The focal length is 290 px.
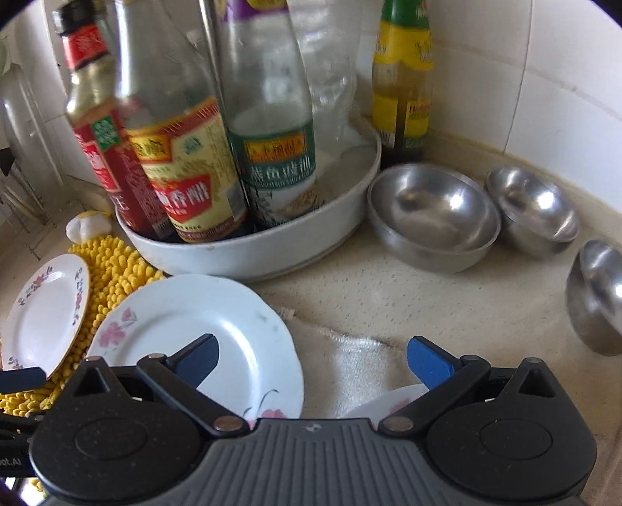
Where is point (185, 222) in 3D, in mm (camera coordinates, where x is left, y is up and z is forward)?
(85, 30, 185)

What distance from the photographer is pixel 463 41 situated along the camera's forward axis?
0.22 m

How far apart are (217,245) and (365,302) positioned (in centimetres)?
11.7

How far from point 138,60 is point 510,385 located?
205mm

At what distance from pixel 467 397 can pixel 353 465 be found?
0.140 feet

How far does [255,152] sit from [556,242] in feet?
0.84

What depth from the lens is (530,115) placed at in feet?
0.78

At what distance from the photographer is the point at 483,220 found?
0.22 metres

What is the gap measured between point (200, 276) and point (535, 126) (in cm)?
39.9

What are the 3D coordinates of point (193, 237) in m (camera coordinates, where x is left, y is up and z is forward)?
(0.084, 0.021, 0.196)

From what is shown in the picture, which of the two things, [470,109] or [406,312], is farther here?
[470,109]

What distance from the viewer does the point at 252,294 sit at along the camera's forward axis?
0.672ft

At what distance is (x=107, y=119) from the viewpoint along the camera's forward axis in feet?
0.44

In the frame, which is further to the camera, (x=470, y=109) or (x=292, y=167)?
(x=470, y=109)

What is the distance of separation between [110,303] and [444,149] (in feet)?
1.36

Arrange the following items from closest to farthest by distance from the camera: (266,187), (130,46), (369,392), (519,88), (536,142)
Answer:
(130,46) → (369,392) → (266,187) → (519,88) → (536,142)

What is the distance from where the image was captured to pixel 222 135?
155 millimetres

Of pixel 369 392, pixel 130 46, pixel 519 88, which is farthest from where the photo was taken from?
pixel 519 88

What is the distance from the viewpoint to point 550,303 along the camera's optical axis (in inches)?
7.85

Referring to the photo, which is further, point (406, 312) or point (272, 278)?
point (272, 278)

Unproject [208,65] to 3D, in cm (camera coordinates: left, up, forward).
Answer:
(5.6, 11.1, 12.6)

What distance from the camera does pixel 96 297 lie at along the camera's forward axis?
0.22 metres

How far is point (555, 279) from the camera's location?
8.41 inches
